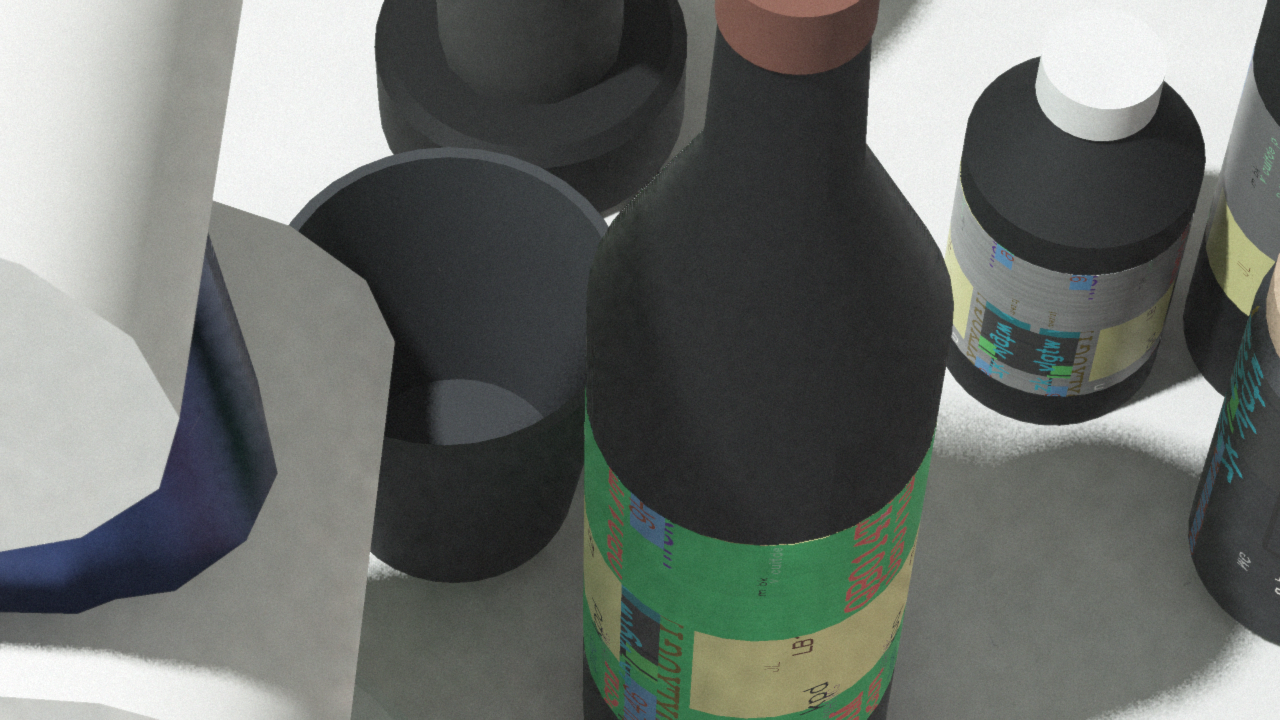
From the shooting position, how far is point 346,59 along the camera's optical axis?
99.9 cm

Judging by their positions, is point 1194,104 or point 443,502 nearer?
point 443,502

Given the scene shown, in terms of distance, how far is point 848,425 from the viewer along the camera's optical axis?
716 mm

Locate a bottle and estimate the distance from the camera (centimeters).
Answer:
(1071, 223), 86.6 centimeters

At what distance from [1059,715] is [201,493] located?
1.058 feet

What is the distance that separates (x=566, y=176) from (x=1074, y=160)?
0.498 feet

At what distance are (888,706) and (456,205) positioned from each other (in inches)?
6.52

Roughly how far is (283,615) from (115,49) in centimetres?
15.4

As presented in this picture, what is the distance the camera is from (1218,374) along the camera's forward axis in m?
0.940

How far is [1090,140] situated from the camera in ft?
2.813

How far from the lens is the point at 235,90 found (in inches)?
39.07

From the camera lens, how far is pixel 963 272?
2.981 feet

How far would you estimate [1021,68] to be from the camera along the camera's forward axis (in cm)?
88.6

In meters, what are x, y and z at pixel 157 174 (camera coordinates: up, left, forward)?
(0.028, 0.073, 0.541)

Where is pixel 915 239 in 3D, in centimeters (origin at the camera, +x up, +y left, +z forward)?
(2.4, -5.5, 71.8)

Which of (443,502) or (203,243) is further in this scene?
(443,502)

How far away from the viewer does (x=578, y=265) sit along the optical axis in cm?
88.2

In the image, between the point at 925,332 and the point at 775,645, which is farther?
the point at 775,645
